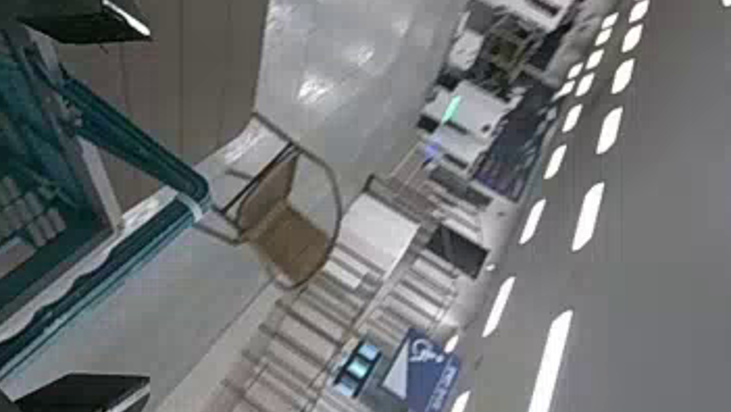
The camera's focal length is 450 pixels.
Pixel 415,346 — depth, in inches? 157.0 inches
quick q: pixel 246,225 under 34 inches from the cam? no
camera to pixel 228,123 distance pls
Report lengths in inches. 30.2 inches
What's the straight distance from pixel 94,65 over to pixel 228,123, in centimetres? 29.9 centimetres
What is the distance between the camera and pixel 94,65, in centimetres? 47.3 centimetres
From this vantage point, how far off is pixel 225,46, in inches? 25.3 inches
